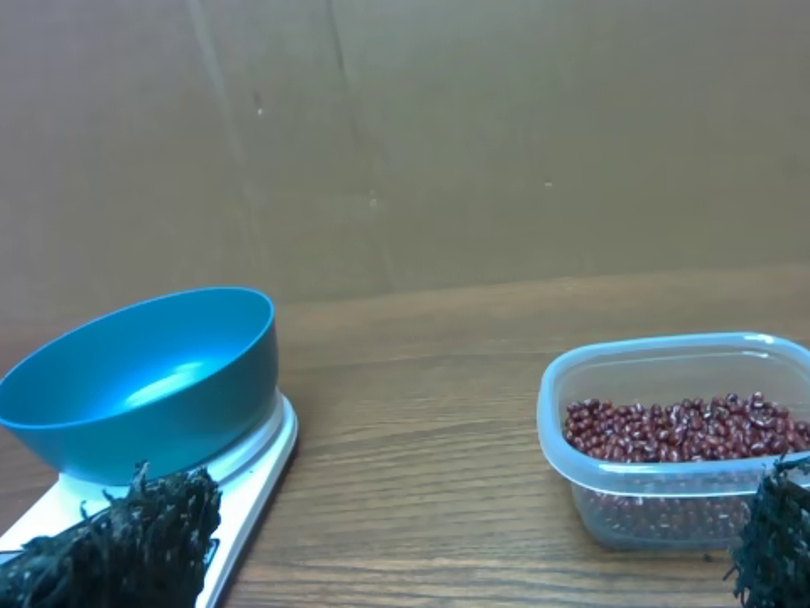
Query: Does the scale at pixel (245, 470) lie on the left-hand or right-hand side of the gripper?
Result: The side of the gripper that the scale at pixel (245, 470) is on is the left.
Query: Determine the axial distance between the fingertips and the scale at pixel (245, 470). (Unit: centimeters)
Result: Moving straight along its axis, the tool tip reaches the level of the scale at pixel (245, 470) after 20.3 centimeters.
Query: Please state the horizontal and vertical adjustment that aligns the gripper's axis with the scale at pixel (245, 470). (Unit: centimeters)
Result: To line the gripper up with the scale at pixel (245, 470) in its own frame, it should move 15.7 centimeters to the left and 17.5 centimeters down.
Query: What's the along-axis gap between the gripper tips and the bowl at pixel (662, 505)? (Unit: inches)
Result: The axial distance from the jaws to the bowl at pixel (662, 505) is 5.0 inches.
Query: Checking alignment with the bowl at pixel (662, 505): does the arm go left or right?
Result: The side of the gripper that the bowl at pixel (662, 505) is on is the right.
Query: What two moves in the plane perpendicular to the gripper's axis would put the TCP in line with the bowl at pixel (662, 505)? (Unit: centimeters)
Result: The alignment correction needed for the bowl at pixel (662, 505) in the tool frame is 8.4 centimeters to the right and 12.8 centimeters down.
